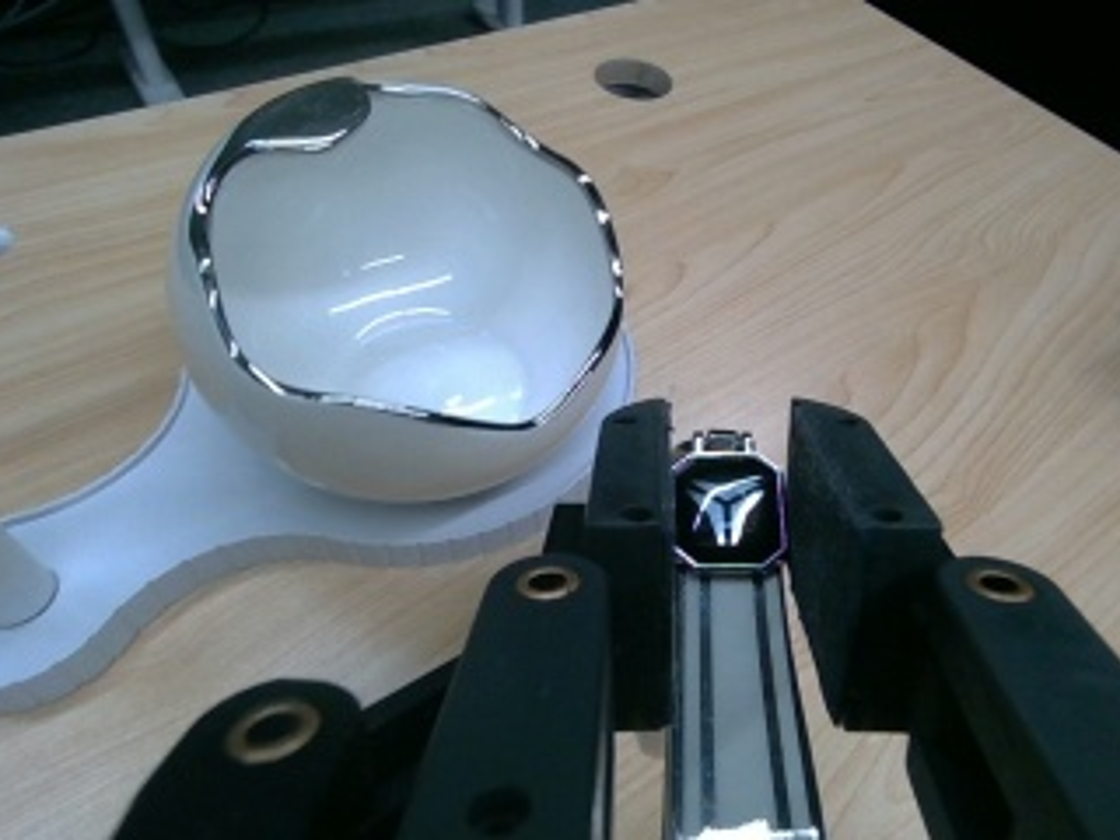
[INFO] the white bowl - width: 11.9 cm
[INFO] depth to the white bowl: 27.4 cm
